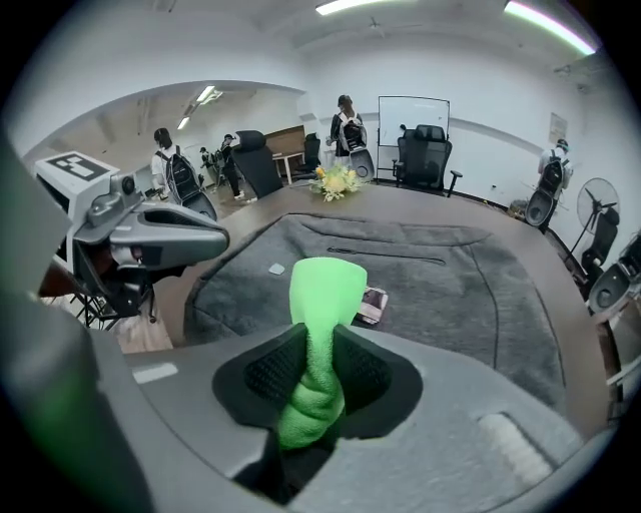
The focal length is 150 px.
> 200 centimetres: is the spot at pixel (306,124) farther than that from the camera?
Yes.
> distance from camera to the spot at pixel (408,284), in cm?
About 16.2 centimetres.
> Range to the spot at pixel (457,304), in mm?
About 124 millimetres.
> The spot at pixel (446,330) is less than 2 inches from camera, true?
No.
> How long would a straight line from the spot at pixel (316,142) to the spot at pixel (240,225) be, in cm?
About 352.5 centimetres.
